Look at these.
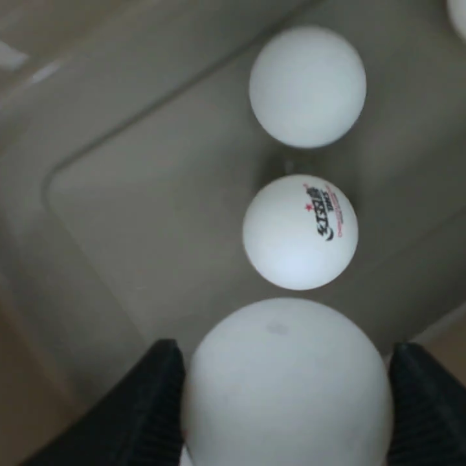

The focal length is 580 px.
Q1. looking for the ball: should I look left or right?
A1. right

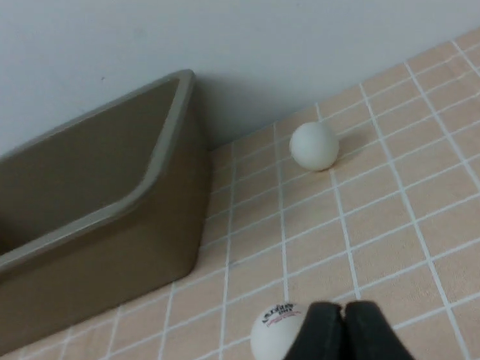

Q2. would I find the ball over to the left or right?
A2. right

